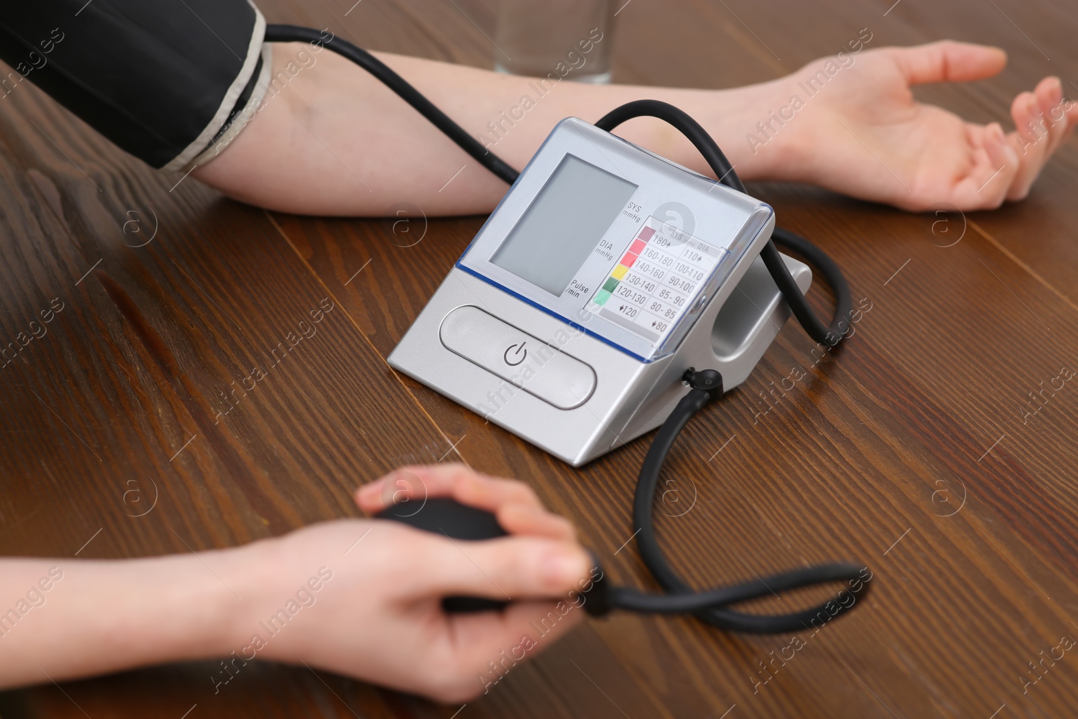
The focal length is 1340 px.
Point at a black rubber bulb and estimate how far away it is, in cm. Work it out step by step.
Location: (482, 529)
Endpoints: (391, 506), (609, 609)
Apparent size = sqrt((609 - 391)^2 + (609 - 506)^2) = 241 px
Physical size: about 8.3 cm
Distance = focal length * physical size / apparent size = 1340 * 8.3 / 241 = 46.1 cm
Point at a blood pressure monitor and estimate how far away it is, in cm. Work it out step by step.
Location: (599, 296)
Endpoints: (418, 379), (771, 215)
Apparent size = sqrt((771 - 418)^2 + (379 - 215)^2) = 389 px
Physical size: about 16.3 cm
Distance = focal length * physical size / apparent size = 1340 * 16.3 / 389 = 56.1 cm
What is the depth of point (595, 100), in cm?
72.2
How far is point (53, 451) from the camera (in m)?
0.54
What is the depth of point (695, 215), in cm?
55.6
